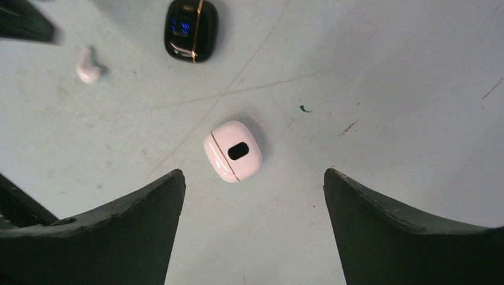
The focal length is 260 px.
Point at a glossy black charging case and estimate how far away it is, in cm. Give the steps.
Location: (191, 28)
Endpoints: (165, 26), (217, 34)
Size in pixels = √((217 - 165)² + (34 - 26)²) = 53 px
True size ≈ 4.4 cm
Depth = focal length × true size / size in pixels = 260 × 4.4 / 53 = 21.6 cm
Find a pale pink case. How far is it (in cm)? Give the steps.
Location: (235, 157)
Endpoints: (219, 127), (247, 177)
Size in pixels = √((247 - 219)² + (177 - 127)²) = 57 px
True size ≈ 5.2 cm
Depth = focal length × true size / size in pixels = 260 × 5.2 / 57 = 23.7 cm
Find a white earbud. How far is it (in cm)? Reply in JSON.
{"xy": [88, 70], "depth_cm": 22.8}
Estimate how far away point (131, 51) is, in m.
0.23
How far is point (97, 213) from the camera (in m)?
0.09
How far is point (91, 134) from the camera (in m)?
0.25
